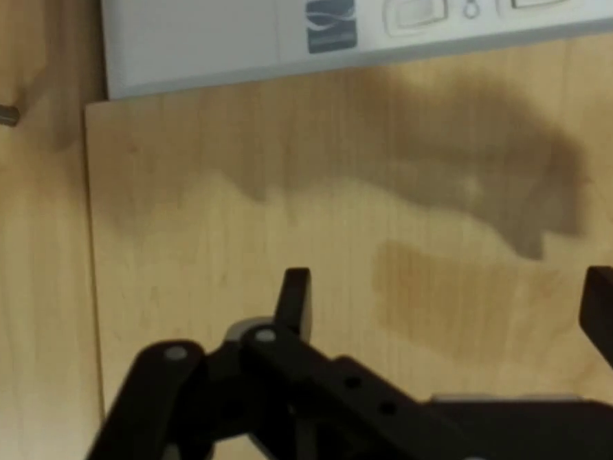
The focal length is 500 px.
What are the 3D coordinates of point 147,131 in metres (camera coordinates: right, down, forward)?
(-0.075, -0.047, 0.249)

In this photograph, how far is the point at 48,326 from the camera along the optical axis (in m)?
0.276

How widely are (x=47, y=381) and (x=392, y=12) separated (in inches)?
9.80

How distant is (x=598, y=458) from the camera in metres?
0.078

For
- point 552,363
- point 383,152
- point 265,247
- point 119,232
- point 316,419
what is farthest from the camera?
point 119,232

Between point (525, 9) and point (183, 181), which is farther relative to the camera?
point (183, 181)

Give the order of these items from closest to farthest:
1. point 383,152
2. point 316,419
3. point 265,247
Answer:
point 316,419
point 383,152
point 265,247

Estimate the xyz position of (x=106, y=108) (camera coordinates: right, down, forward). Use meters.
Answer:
(-0.097, -0.059, 0.258)

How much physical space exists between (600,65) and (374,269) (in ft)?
0.368

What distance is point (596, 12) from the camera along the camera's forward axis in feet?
0.577

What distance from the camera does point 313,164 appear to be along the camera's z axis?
215 millimetres

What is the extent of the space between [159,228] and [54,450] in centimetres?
13.4

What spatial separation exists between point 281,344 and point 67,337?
19.9 cm

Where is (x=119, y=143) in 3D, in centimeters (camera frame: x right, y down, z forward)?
(-9.0, -4.2, 25.5)

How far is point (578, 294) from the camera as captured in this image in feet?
0.572

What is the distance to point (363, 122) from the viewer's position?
206mm

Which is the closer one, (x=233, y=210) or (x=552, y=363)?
(x=552, y=363)

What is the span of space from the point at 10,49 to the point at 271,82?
0.154 meters

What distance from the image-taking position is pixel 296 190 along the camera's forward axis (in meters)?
0.218

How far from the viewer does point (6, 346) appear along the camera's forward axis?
0.288m

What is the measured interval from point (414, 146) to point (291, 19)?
0.260 feet

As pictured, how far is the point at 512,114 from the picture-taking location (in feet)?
0.600
